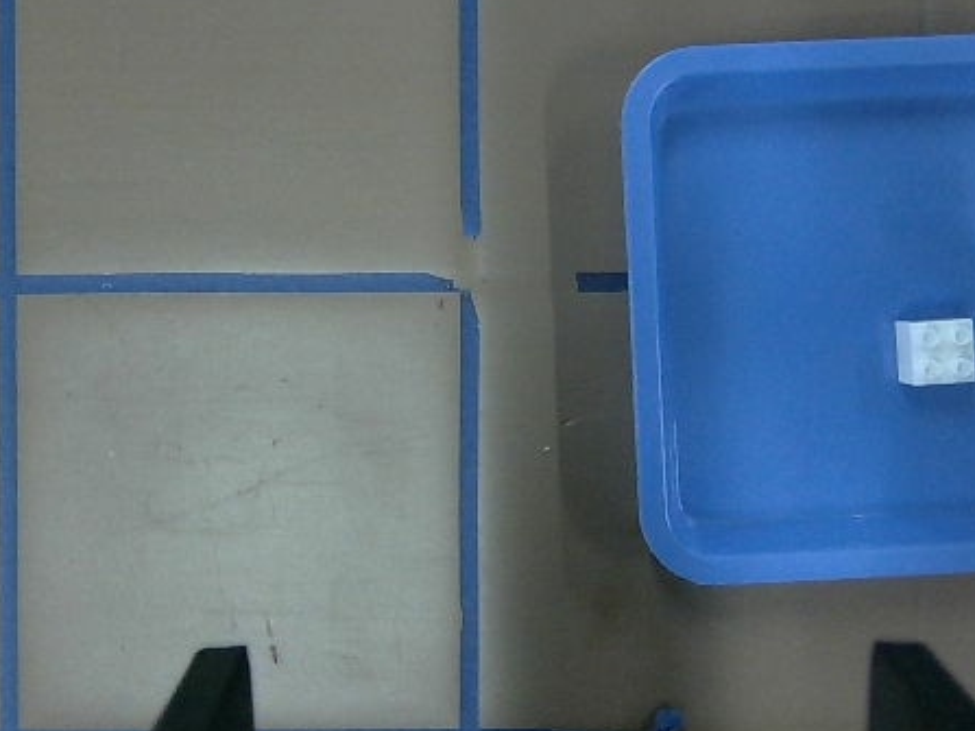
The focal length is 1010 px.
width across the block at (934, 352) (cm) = 3.6
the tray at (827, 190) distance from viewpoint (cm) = 52.8
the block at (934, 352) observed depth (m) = 0.508
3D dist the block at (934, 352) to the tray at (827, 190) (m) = 0.097
